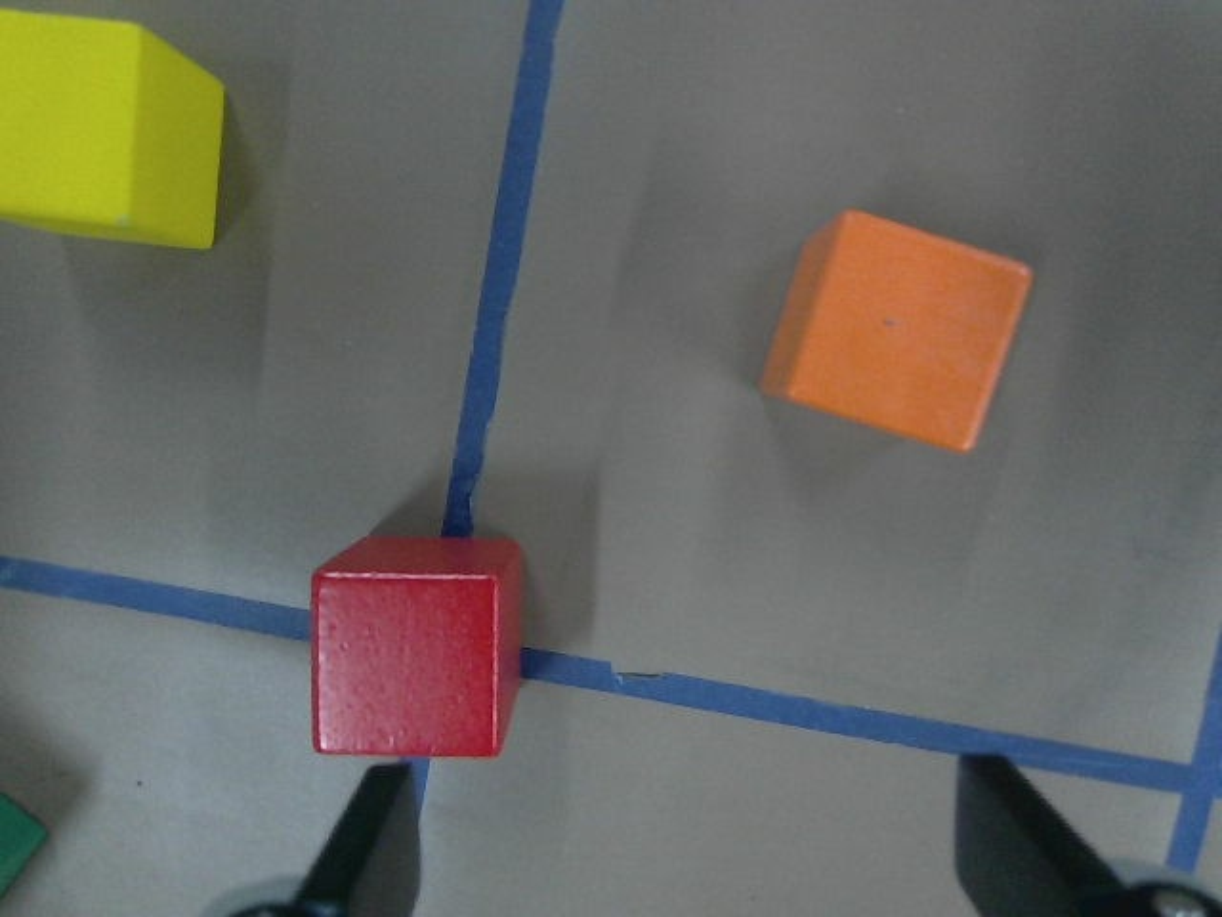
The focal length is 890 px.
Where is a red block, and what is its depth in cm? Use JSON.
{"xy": [417, 629], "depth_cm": 22.8}
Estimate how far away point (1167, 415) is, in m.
0.268
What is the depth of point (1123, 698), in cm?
27.7
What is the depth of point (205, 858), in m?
0.286
